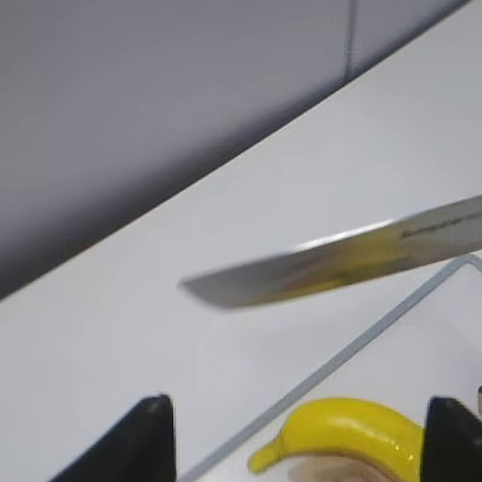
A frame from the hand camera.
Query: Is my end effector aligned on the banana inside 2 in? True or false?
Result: False.
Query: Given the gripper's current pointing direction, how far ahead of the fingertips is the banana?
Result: 8.2 in.
